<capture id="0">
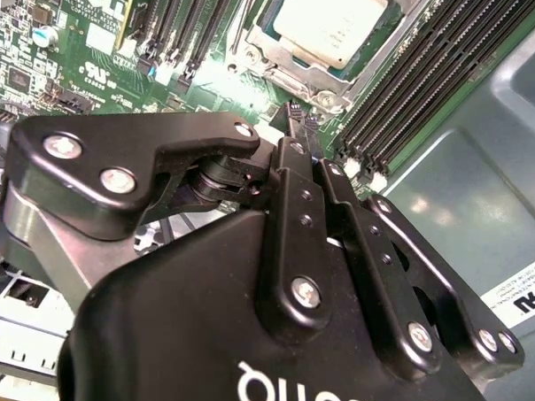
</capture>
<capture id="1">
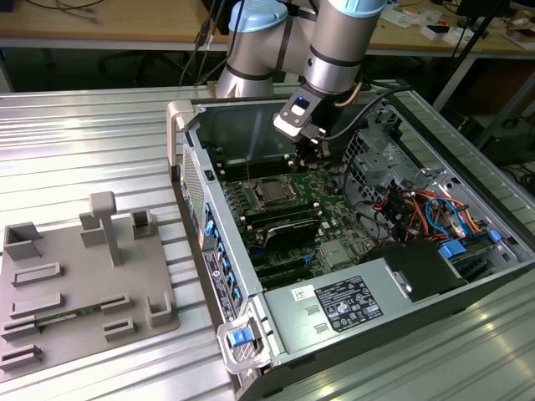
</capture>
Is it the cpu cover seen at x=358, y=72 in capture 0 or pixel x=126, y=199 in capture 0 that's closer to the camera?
pixel x=126, y=199 in capture 0
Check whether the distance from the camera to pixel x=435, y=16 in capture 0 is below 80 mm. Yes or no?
No.
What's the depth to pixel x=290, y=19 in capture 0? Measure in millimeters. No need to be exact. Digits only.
164
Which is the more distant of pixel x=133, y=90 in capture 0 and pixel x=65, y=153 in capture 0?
pixel x=133, y=90 in capture 0
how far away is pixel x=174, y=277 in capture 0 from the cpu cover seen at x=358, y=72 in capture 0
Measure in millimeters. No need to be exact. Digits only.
158
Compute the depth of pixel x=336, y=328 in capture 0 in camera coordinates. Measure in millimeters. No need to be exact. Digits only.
75
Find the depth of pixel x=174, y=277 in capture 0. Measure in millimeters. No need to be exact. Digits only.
65
